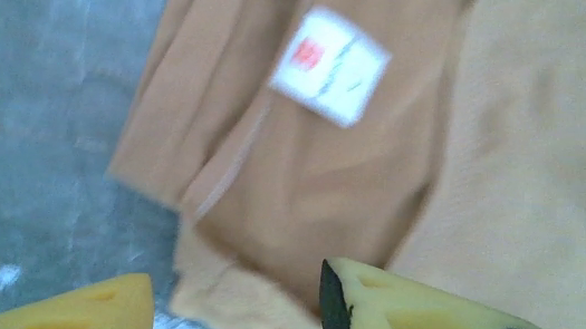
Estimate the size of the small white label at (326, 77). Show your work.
True span: about 3.6 cm
Edges: (309, 108), (355, 27)
Apparent span = sqrt((355 - 309)^2 + (108 - 27)^2) = 93 px
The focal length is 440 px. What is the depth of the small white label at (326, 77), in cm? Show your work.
Distance = focal length * true span / apparent span = 440 * 3.6 / 93 = 17.0 cm
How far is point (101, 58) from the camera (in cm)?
16.2
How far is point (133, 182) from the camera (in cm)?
16.3
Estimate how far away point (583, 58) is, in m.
0.18
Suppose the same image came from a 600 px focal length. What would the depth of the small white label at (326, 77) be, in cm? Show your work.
Distance = focal length * true span / apparent span = 600 * 3.6 / 93 = 23.2 cm
